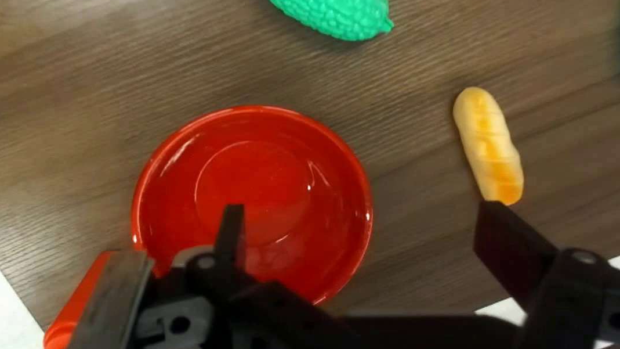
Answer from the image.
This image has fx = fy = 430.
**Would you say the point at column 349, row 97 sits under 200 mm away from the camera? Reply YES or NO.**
NO

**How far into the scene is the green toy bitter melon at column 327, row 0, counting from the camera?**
262 mm

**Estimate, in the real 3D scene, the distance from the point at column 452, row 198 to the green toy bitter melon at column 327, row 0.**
196 mm

